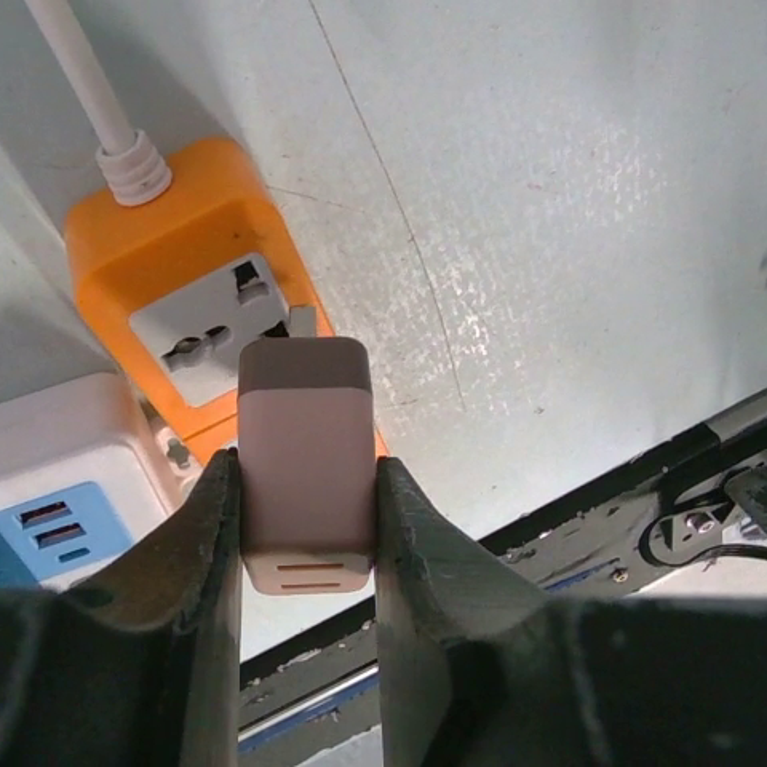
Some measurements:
If the image is turned a quarter turn counterclockwise, does the orange power strip end up lower or higher than the pale pink plug? Lower
To guide a person at the camera from the orange power strip to the pale pink plug, do I say go left or right? Right
Sweeping your gaze down the frame from its upper edge, which would you notice first, the pale pink plug or the orange power strip? The orange power strip
